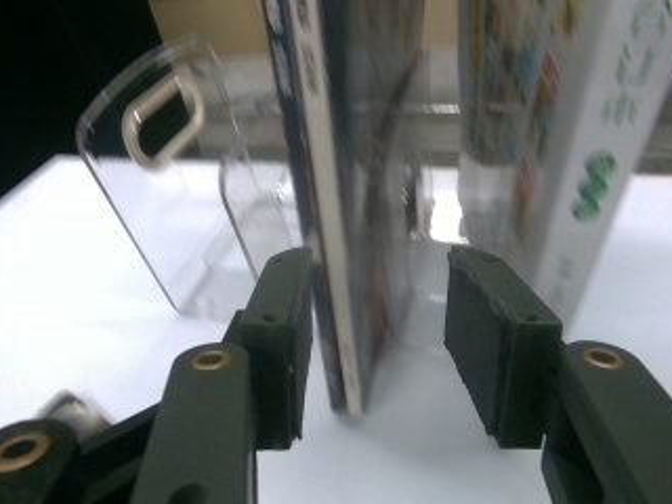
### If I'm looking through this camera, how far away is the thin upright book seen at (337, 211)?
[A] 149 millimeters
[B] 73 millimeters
[A]

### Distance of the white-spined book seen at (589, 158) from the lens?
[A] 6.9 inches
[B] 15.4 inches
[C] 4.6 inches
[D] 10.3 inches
[C]

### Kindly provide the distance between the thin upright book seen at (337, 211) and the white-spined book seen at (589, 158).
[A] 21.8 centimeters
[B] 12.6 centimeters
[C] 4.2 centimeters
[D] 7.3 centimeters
[D]

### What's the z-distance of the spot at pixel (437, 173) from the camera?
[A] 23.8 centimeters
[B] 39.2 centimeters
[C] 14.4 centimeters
[B]

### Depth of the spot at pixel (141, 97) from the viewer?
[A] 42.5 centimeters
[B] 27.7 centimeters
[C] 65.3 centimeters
[B]

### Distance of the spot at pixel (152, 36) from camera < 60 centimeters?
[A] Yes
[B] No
[B]

